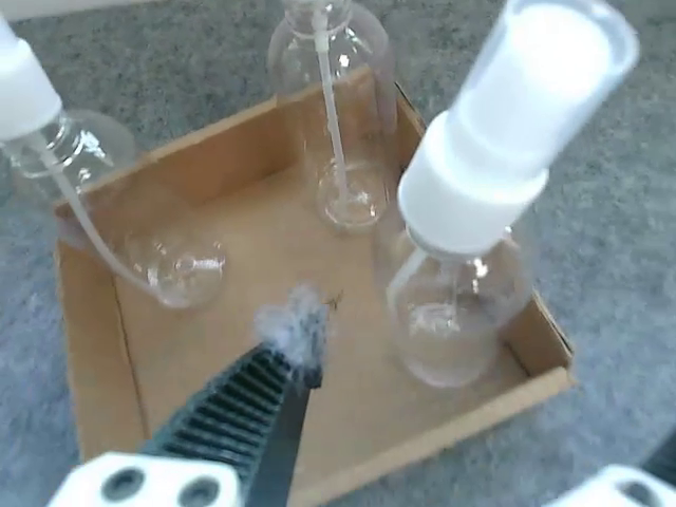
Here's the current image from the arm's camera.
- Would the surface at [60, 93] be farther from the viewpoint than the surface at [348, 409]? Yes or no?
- Yes.
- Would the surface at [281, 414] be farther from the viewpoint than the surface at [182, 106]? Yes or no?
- No.
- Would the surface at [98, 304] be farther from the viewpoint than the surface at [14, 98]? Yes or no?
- Yes.
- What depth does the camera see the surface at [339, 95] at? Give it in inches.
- ~5.9 inches.
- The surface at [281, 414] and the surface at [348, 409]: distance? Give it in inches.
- ~3.5 inches.
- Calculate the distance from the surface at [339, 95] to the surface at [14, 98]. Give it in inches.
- ~3.4 inches.
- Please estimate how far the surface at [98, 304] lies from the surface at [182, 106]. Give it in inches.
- ~4.8 inches.
